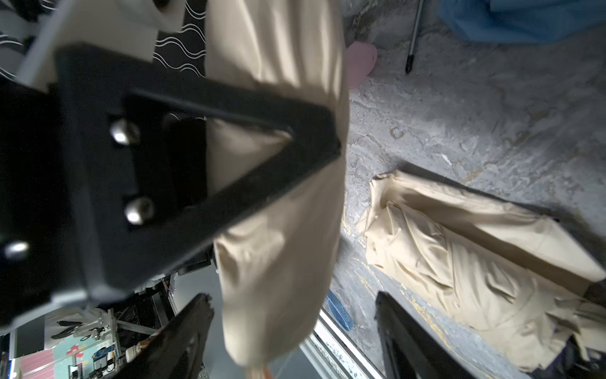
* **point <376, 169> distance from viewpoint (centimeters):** 25.1
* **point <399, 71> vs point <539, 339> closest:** point <539, 339>
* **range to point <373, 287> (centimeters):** 26.5
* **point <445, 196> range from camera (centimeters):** 20.0
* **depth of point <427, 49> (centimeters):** 20.9
